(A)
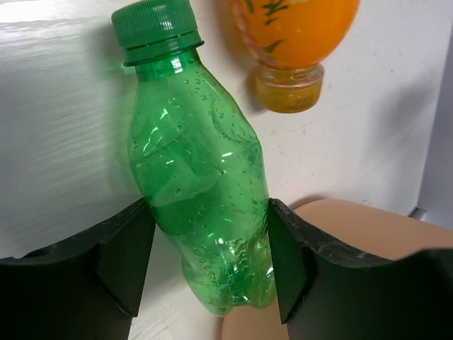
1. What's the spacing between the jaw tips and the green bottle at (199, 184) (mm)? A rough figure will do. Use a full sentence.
The distance from the fingertips to the green bottle at (199, 184) is 44 mm.
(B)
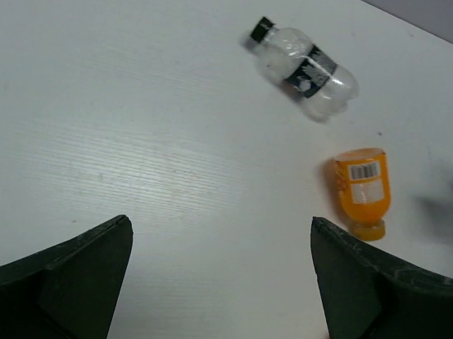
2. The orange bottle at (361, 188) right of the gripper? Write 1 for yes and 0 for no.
1
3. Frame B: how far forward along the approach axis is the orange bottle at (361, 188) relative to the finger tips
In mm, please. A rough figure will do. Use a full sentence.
The remaining forward travel before the fingers are even with the orange bottle at (361, 188) is 176 mm.
